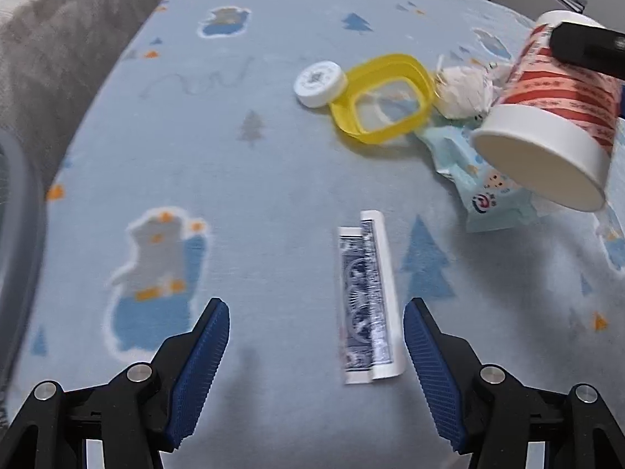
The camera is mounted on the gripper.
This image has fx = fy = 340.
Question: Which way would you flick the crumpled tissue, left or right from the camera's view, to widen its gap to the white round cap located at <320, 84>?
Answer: Right

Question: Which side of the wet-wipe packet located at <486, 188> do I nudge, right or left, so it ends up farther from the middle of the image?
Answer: Left

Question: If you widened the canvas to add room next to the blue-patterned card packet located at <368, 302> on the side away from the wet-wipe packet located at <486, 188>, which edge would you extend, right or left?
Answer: Left

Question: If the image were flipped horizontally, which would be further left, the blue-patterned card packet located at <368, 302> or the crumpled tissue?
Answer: The crumpled tissue

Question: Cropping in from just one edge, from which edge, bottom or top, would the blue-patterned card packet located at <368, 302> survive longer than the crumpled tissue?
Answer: Top

